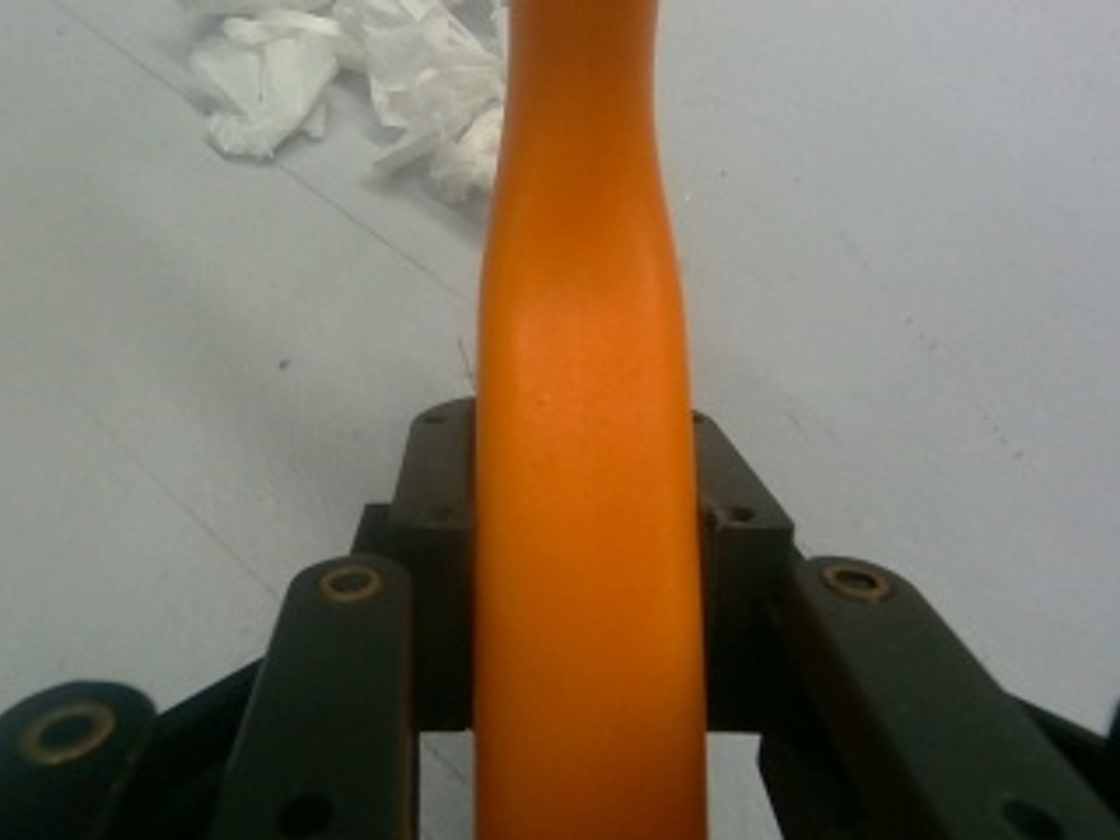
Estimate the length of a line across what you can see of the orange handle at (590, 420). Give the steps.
Real size ≈ 2.3 cm
Edges: (477, 420), (691, 420)
Size in pixels = 691 - 477 = 214 px
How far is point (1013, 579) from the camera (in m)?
0.180
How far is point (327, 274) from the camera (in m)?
0.219
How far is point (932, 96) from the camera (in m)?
0.240
